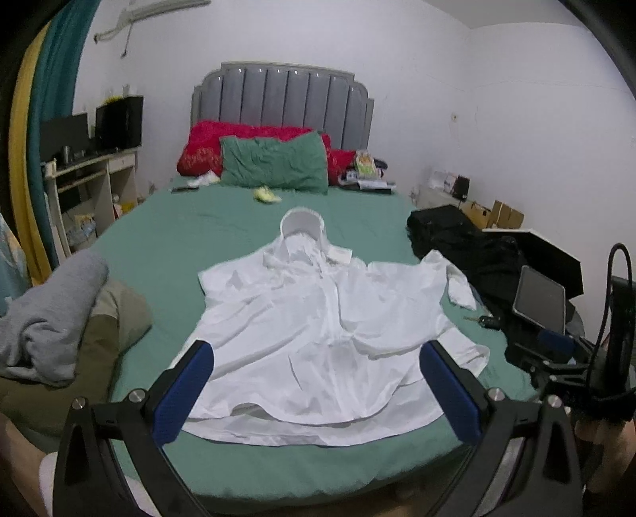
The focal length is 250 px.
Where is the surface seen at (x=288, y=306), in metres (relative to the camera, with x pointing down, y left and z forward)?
(0.069, 0.053, 0.459)

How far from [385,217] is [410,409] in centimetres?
87.6

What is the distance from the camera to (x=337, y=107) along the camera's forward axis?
163.8 cm

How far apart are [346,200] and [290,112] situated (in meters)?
1.04

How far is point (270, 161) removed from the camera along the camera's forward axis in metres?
1.22

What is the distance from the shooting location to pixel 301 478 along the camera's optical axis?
8.03 inches

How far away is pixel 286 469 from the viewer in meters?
0.21

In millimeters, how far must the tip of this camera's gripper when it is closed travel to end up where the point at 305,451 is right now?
211

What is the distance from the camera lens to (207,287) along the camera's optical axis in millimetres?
471

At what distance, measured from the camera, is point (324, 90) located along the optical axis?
5.054ft

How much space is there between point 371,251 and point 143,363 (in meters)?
0.66

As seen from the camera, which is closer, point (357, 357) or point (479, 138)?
point (357, 357)

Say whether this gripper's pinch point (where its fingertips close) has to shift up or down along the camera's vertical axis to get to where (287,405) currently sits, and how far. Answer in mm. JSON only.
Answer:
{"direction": "down", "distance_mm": 136}

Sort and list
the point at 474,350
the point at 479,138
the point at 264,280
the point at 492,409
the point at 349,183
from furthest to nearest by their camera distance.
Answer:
the point at 479,138, the point at 349,183, the point at 264,280, the point at 474,350, the point at 492,409

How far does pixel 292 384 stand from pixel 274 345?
7.9cm

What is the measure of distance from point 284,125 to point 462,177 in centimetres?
166.7

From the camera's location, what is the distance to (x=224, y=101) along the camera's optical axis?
1458mm

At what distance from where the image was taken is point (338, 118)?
168.9 cm

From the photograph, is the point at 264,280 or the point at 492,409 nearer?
the point at 492,409

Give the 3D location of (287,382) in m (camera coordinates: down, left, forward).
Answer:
(0.154, 0.040, 0.310)

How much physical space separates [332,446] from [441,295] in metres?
0.45

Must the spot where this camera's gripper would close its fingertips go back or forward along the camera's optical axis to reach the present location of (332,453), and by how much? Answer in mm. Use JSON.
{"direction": "forward", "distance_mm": 105}

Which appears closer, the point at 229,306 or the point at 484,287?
the point at 229,306

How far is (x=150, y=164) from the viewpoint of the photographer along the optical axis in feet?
5.27

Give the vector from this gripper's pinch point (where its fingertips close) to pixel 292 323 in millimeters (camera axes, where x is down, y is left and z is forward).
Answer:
(60, 41, 292)

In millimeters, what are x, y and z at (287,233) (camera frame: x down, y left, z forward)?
(-101, 80, 676)

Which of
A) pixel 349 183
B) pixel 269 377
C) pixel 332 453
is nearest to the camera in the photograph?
pixel 332 453
